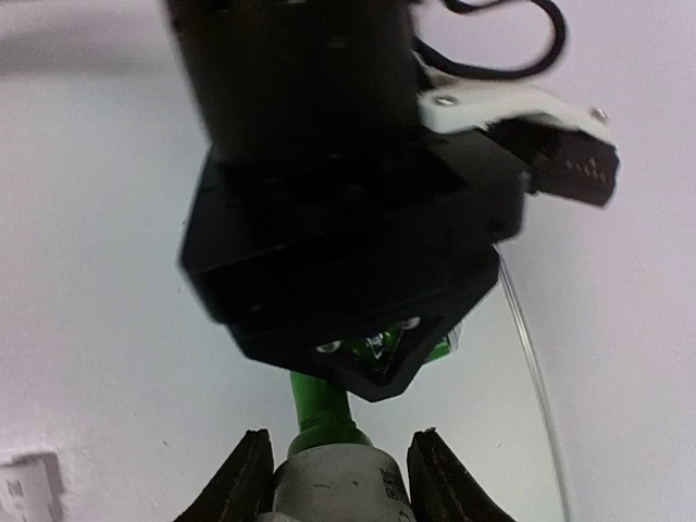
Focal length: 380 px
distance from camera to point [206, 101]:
7.3 centimetres
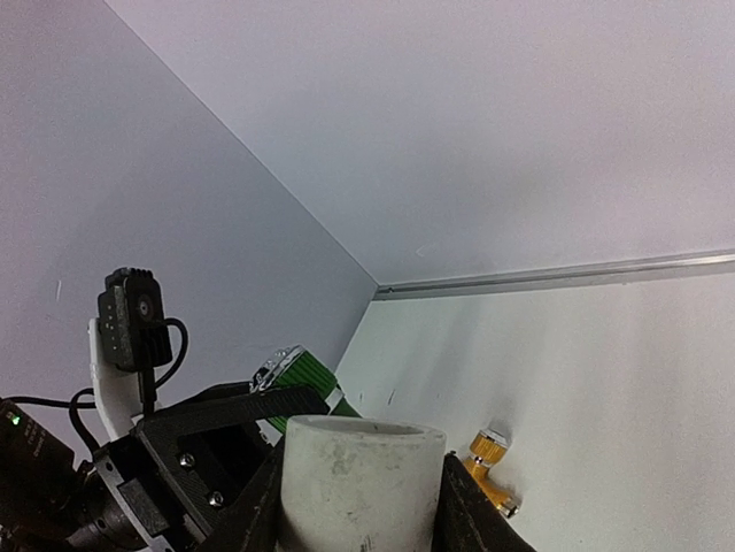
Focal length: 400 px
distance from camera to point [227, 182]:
61.9 centimetres
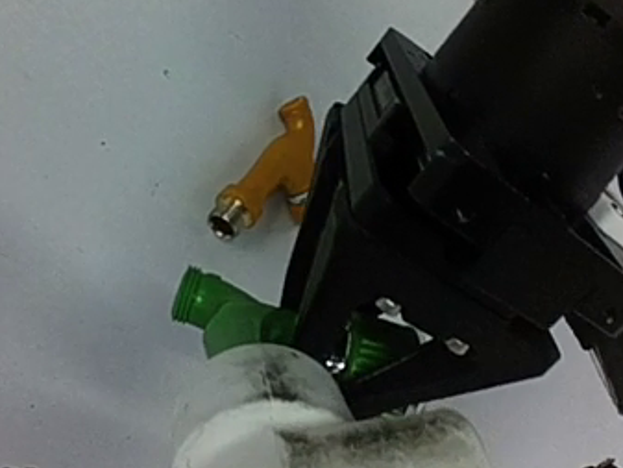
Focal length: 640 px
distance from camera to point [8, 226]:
27.1 centimetres
